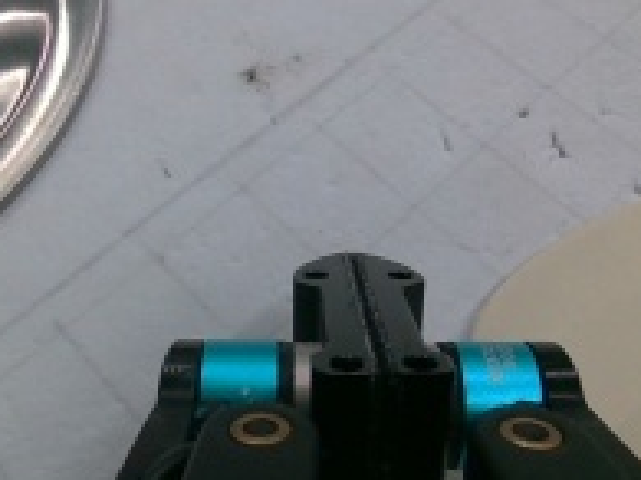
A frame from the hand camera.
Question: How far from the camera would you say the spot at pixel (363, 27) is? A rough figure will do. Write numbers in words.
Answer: One hundred forty-nine millimetres

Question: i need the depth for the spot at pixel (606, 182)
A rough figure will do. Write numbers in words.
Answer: One hundred thirty-three millimetres

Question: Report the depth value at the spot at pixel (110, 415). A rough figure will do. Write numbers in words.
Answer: One hundred five millimetres

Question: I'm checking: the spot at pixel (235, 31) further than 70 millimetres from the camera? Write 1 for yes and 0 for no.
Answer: 1

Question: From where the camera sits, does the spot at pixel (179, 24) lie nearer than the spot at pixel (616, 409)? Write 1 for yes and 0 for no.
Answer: 0

